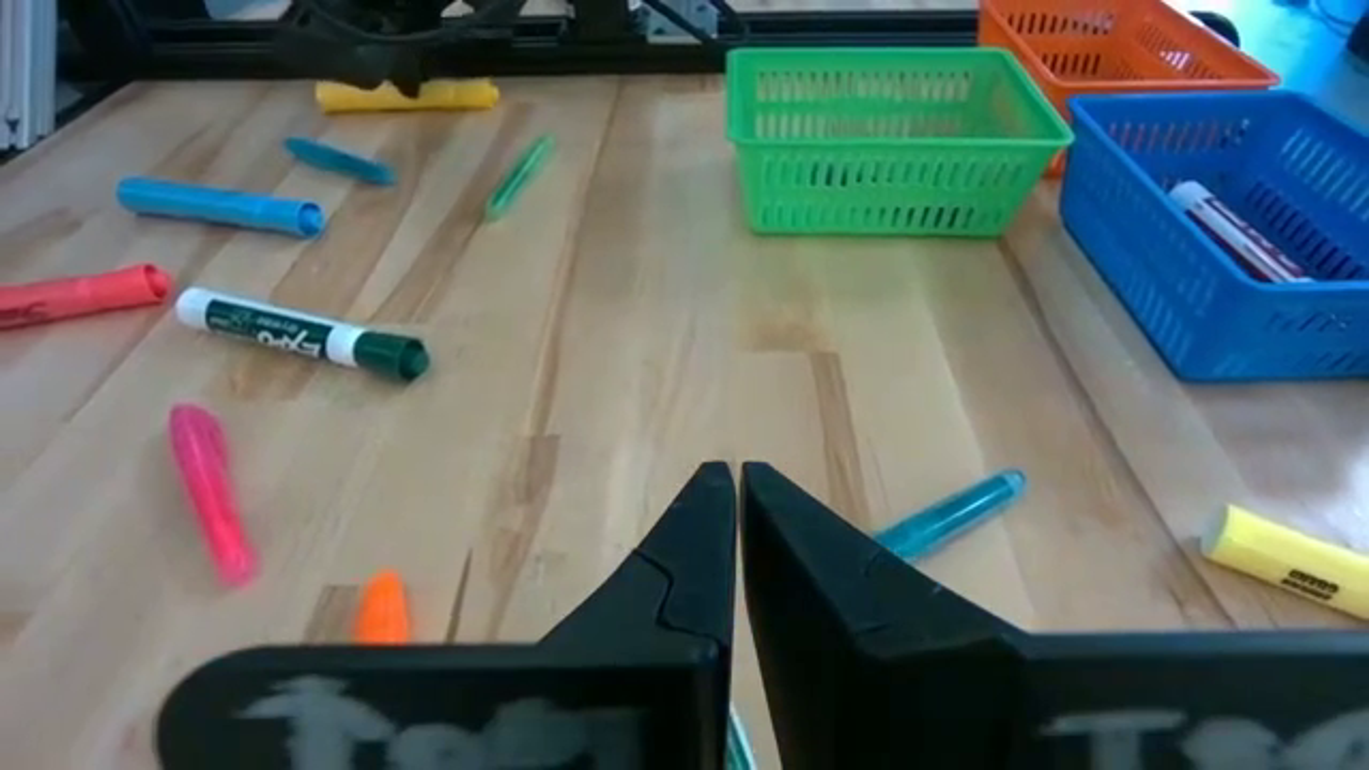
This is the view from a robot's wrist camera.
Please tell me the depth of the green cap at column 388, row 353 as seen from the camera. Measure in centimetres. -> 27.5 centimetres.
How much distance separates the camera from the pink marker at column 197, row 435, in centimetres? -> 25.2 centimetres.
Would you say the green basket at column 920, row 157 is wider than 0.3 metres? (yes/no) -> No.
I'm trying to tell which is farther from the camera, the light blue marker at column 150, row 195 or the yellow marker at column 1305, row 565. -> The light blue marker.
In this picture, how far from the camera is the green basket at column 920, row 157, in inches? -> 12.2 inches.
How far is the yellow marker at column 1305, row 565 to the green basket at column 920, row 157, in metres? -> 0.202 metres.
